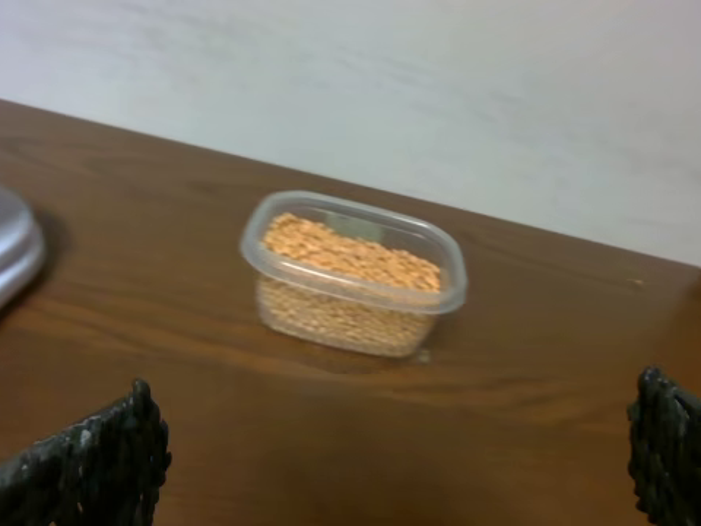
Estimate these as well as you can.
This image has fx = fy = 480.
The image puts pixel <121, 287> at a depth of 37 cm.
The depth of pixel <456, 456> is 29 cm.
From the camera's viewpoint, the closer of pixel <643, 208> and pixel <698, 314> is pixel <698, 314>.
Pixel <698, 314> and pixel <32, 189> are 71 cm apart.
The image puts pixel <329, 427> at a depth of 30 cm.
Pixel <206, 184> has a depth from the camera of 53 cm.
From the viewpoint of this photo, pixel <32, 189> is 45 cm away.
